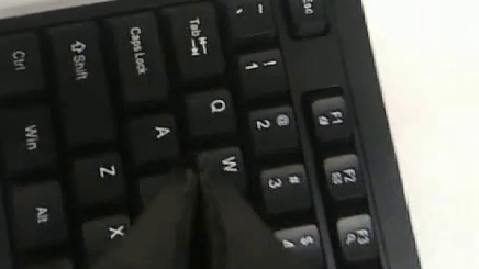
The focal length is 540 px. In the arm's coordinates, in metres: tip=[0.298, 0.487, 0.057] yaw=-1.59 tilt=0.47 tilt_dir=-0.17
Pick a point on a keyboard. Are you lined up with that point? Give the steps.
Keyboard: at (244, 77)
Where the gripper would land: (177, 204)
Error right in the image: about 0.019 m
Error up in the image: about 0.042 m
Image right, in the arm's axes = (cos(yaw), sin(yaw)) = (cos(-1.59), sin(-1.59)) = (-0.019, -1.000)
Image up, in the arm's axes = (-sin(yaw), cos(yaw)) = (1.000, -0.019)
Move = error right * image right + error up * image up = 0.019 * (-0.019, -1.000) + 0.042 * (1.000, -0.019) = (0.042, -0.020) m
Goal = tip + move = (0.298, 0.487) + (0.042, -0.020) = (0.340, 0.467) m
Length of the move = sqrt(0.042^2 + (-0.020)^2) = 0.047 m
Lined up (within 0.02 m)? 0.047 >= 0.02, so no
